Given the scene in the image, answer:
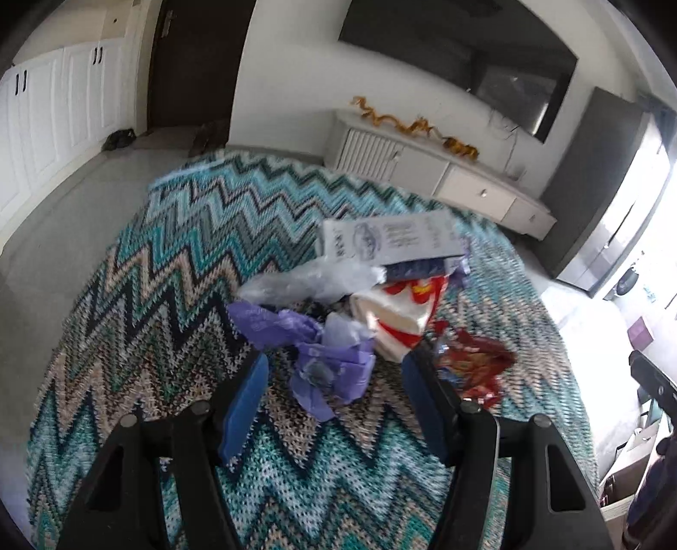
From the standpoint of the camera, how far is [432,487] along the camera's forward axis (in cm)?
13.1

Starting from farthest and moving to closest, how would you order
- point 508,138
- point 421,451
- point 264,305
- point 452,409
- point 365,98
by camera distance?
1. point 508,138
2. point 365,98
3. point 264,305
4. point 421,451
5. point 452,409

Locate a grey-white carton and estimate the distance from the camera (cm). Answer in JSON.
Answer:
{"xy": [391, 238], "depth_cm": 23.6}

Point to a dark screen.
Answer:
(459, 53)

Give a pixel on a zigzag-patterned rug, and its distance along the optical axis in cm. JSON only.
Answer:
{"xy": [176, 236], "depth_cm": 22.5}

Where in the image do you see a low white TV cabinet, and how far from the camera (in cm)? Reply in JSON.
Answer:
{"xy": [447, 172], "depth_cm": 131.4}

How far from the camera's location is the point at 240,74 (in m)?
1.08

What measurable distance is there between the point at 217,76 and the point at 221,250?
2087 millimetres

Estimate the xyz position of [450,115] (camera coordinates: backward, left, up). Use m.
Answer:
(-1.300, -0.688, 0.989)

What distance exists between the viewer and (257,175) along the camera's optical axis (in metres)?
0.35

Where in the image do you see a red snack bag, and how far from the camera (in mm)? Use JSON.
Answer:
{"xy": [476, 362], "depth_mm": 173}

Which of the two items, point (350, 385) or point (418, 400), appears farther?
point (350, 385)

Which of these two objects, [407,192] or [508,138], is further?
[508,138]

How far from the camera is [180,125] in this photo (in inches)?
66.27

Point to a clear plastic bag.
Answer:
(313, 281)

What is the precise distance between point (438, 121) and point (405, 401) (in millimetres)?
1650

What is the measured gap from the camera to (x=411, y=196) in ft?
1.42

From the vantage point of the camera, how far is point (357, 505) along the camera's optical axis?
116 mm

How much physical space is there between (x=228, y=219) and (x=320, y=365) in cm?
19.8

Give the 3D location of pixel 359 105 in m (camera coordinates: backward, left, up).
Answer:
(-1.179, -0.110, 0.894)

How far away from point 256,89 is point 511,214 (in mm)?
1808

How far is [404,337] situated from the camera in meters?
0.21

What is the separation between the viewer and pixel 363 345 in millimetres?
143
